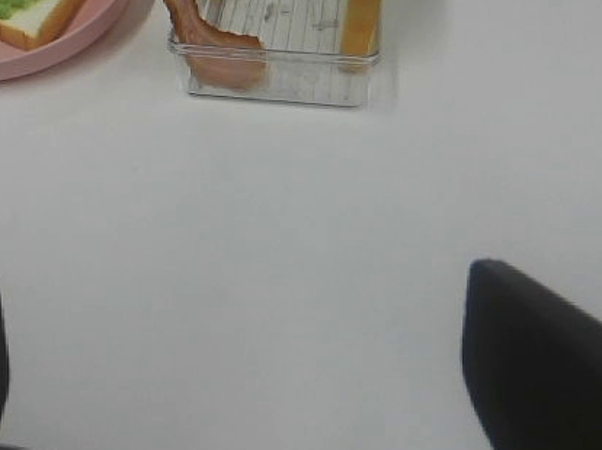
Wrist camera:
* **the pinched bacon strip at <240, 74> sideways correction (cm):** 2 right
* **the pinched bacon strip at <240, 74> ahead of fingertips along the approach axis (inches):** 14
